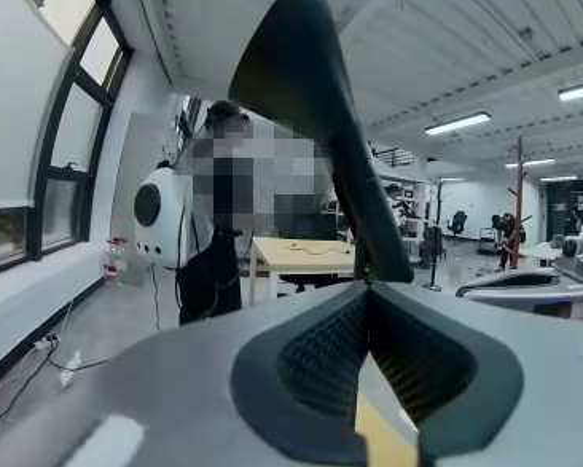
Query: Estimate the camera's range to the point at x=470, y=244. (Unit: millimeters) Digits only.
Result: 4506
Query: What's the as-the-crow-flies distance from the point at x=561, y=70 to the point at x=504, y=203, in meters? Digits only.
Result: 3.336
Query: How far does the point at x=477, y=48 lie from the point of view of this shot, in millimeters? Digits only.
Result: 1406
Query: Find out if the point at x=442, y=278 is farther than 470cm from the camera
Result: No
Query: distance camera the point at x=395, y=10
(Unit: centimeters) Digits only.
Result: 131.0
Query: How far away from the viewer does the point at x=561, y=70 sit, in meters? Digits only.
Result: 0.986
